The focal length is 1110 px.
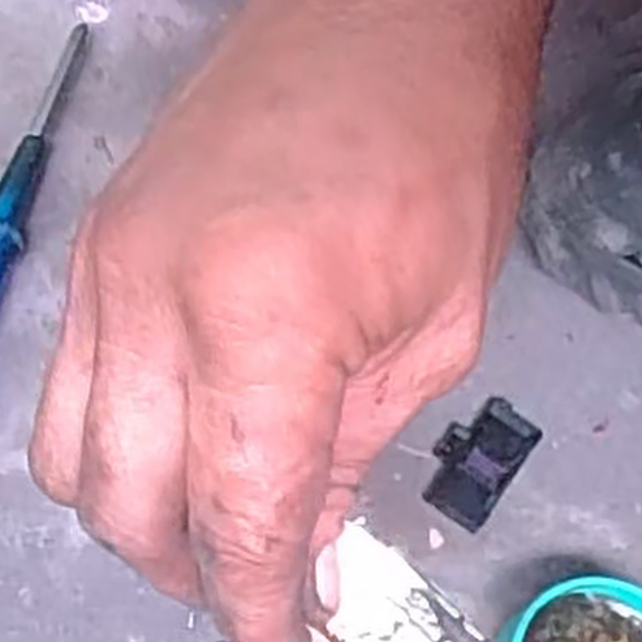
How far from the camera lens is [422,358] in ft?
0.67

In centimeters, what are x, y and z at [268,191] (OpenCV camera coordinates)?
(-0.9, -2.0, 18.0)

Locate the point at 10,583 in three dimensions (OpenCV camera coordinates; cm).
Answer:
(-10.3, 8.7, 35.3)

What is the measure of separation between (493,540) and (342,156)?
0.777ft

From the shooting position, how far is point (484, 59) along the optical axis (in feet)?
0.66

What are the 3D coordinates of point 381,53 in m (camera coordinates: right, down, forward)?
(0.010, -0.045, 0.196)

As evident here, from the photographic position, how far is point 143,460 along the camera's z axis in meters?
0.19

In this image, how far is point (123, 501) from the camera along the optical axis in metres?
0.20

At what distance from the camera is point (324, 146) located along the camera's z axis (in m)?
0.18

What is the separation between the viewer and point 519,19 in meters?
0.20

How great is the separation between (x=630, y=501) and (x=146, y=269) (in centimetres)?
26.8

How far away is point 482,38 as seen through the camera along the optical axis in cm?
20.0

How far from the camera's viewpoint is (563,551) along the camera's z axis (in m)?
0.39

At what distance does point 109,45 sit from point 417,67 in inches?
11.09

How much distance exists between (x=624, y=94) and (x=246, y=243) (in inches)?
10.94

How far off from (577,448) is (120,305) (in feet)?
0.84

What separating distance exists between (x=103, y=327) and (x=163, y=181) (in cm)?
2.7

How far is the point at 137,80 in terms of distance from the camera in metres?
0.44
